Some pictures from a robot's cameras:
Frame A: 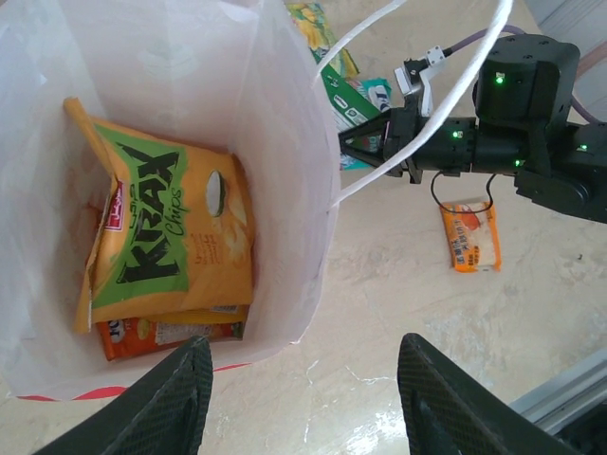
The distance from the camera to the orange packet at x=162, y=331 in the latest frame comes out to 34.5 centimeters.
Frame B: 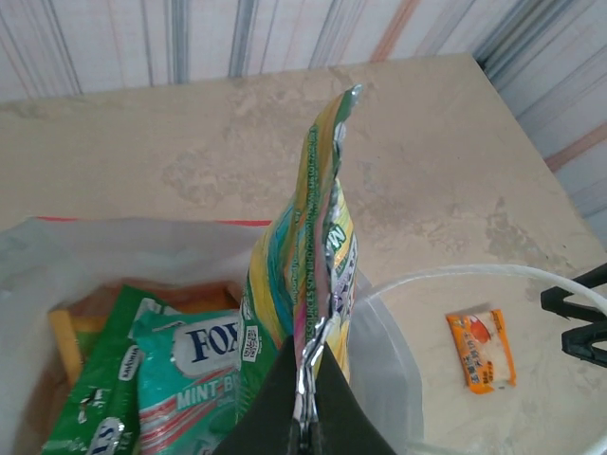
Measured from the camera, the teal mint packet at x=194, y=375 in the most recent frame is 22.8 centimeters away.
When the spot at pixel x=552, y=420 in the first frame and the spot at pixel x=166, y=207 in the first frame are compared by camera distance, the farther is the spot at pixel x=552, y=420 in the first frame.
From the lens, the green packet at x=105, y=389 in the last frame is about 22.5 centimeters away.
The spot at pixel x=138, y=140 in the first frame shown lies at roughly 27.7 centimeters from the camera.
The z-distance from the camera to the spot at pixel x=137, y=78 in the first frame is 25.6 centimeters.
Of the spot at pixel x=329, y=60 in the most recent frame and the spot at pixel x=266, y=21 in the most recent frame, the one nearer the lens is the spot at pixel x=266, y=21 in the most recent frame.
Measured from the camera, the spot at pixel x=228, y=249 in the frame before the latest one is 32.5 centimeters away.
